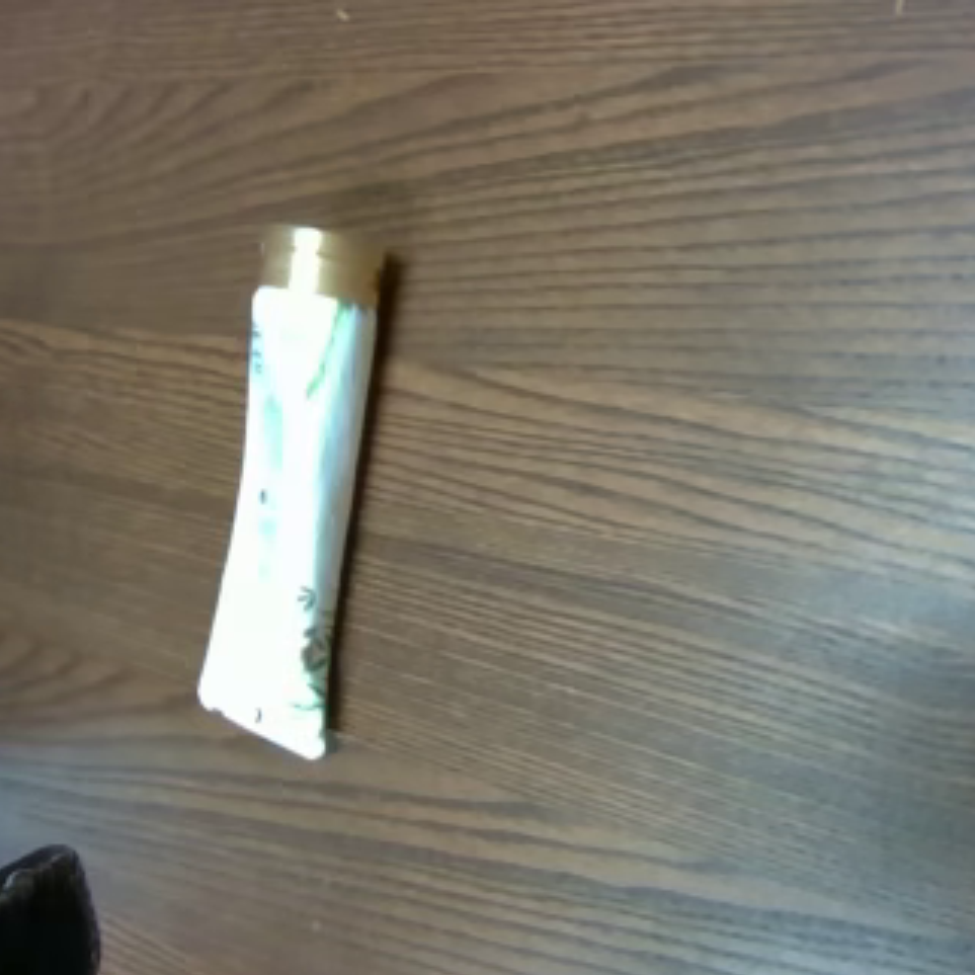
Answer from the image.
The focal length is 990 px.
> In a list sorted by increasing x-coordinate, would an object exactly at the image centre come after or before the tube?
after
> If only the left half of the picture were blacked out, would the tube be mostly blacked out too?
yes
